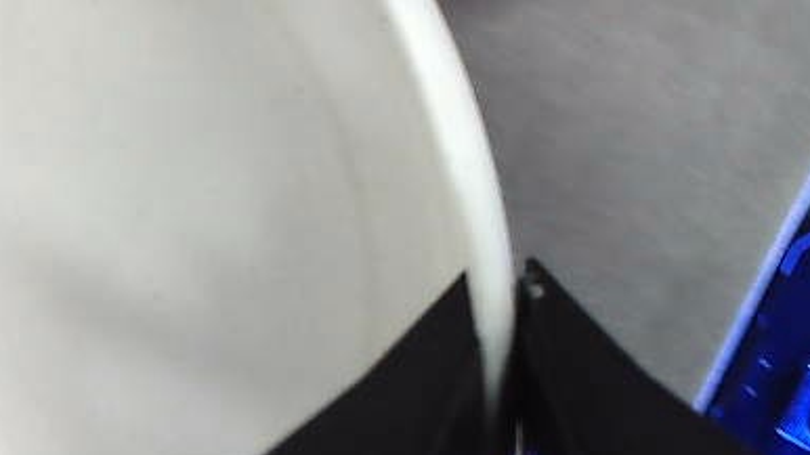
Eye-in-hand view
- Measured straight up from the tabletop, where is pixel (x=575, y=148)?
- approx. 0.000 m
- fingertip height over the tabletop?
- approx. 0.241 m
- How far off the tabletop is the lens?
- approx. 0.374 m
